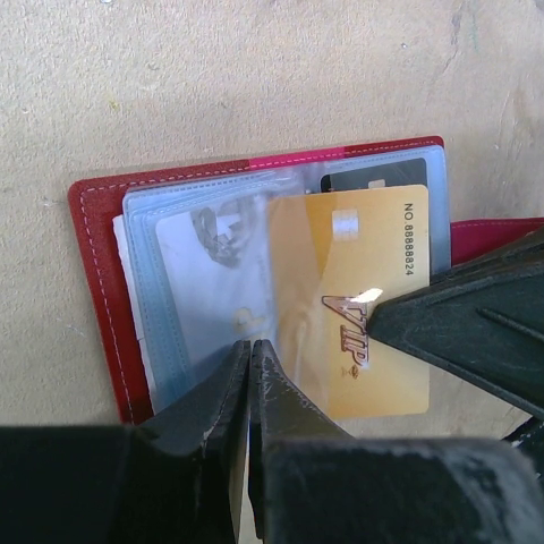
The gripper's remaining advance to be level with the black credit card at (407, 172) is seven centimetres.
Measured at the fingertips, my distance to the gold card at (349, 249) is five centimetres.
The sideways correction needed to align the end effector with the black credit card at (407, 172) is six centimetres right.
